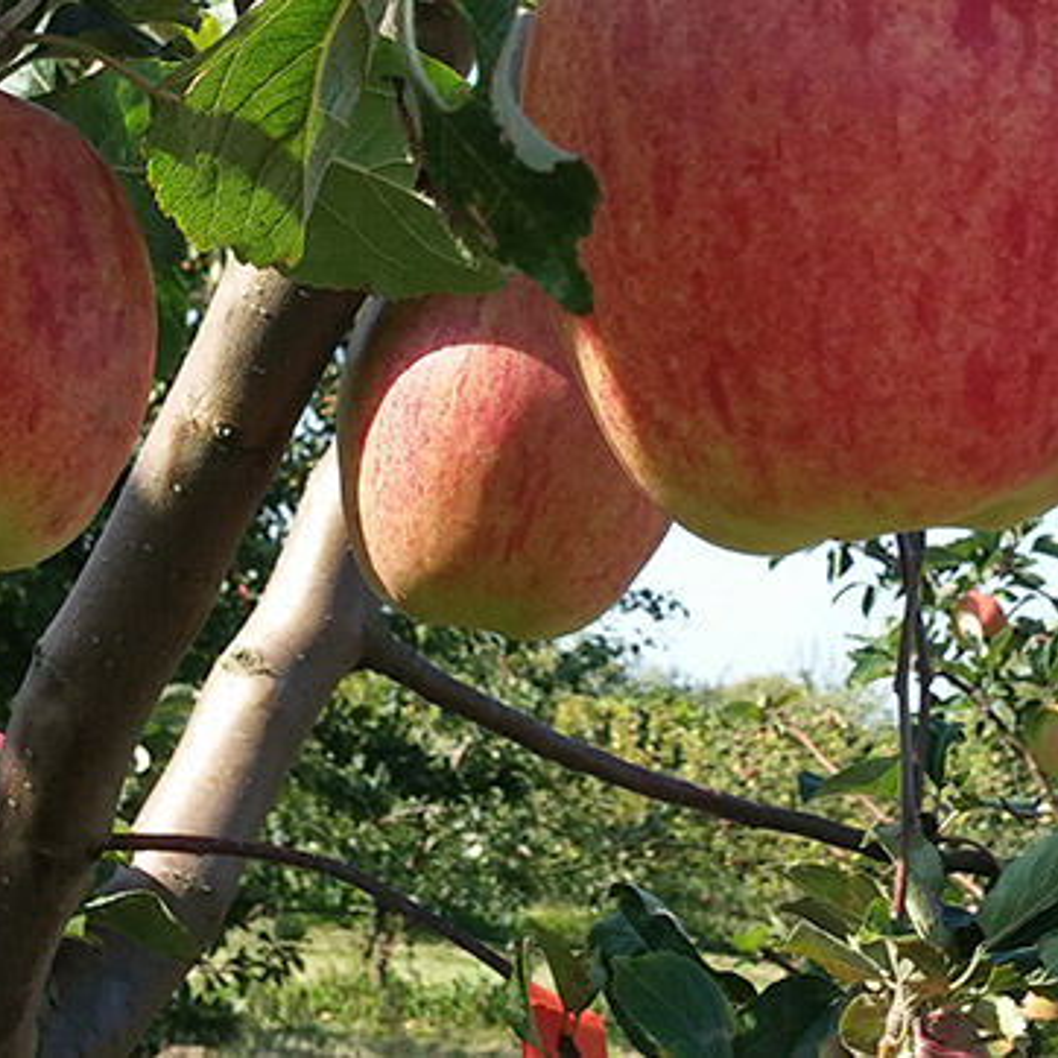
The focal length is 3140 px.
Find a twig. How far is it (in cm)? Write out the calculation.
Pixel: (325, 869)
Edge pixels: (103, 840), (512, 960)
Span in pixels = √((512 − 103)² + (960 − 840)²) = 426 px
Real span ≈ 10.9 cm
Distance = focal length × real span / span in pixels = 3140 × 10.9 / 426 = 80.3 cm
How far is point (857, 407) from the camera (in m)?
0.511
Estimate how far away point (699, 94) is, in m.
0.499
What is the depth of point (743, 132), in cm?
49.7
